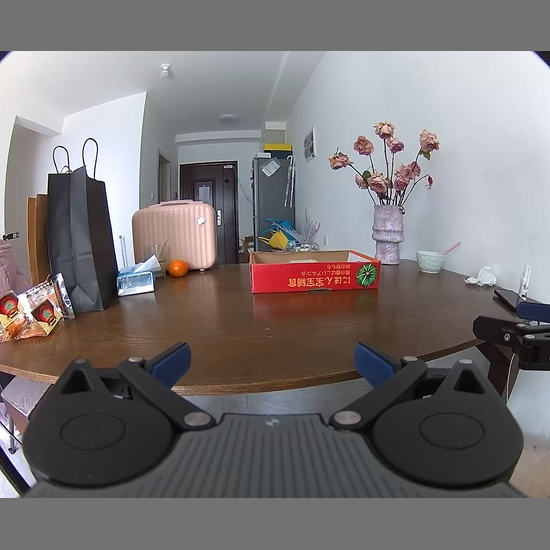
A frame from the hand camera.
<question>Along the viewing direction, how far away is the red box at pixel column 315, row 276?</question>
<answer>586 mm</answer>
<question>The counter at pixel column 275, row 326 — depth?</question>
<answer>406 mm</answer>
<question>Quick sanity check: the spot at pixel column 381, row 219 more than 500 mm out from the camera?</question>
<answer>Yes</answer>
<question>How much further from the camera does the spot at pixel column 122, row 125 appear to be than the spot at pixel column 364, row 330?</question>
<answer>1924 mm</answer>
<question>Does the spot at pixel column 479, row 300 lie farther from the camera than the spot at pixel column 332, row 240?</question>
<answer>No</answer>
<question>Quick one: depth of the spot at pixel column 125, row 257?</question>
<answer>2717 mm</answer>
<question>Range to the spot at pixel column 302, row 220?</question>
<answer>3022 mm</answer>
